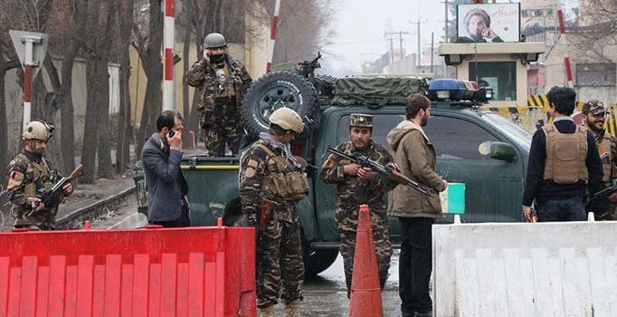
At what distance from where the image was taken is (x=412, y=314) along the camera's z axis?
9.90m

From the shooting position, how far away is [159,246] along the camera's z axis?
7.46 metres

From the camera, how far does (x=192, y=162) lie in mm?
12086

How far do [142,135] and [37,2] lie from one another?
1254 cm

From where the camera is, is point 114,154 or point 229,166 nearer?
point 229,166

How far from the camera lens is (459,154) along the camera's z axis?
1172cm

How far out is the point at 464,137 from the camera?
11766 millimetres

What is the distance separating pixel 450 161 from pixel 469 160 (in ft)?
0.58

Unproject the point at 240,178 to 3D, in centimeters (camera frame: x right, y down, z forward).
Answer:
(-51, 15, 933)

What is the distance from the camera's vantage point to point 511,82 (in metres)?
29.3

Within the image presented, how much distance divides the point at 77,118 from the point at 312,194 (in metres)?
36.6

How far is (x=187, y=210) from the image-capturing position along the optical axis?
10711mm

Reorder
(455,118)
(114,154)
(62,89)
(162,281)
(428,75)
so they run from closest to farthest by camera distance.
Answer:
(162,281) → (455,118) → (428,75) → (62,89) → (114,154)

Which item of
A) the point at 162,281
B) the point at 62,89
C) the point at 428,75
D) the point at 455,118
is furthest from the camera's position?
the point at 62,89

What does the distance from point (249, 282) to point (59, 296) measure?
117cm

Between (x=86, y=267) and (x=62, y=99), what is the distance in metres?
20.4

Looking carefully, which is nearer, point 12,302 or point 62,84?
point 12,302

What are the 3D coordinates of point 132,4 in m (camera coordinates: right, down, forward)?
(-4.23, -3.71, 29.89)

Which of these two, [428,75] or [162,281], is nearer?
[162,281]

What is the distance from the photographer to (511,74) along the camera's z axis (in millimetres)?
29500

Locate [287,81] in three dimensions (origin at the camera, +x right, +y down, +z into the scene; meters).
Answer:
(-0.21, -0.74, 11.98)

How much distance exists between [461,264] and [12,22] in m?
15.7

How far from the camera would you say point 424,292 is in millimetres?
9633
